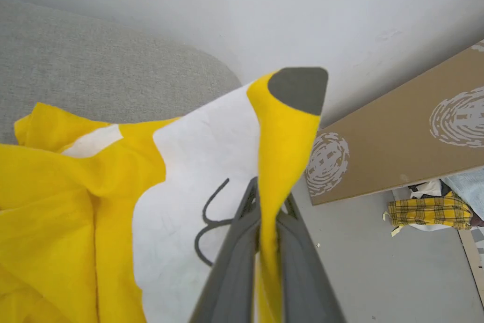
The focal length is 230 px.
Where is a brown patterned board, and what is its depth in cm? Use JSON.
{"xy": [437, 126], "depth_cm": 49.3}
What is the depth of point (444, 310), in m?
1.137
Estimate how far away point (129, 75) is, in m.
0.257
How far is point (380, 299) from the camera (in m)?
0.869
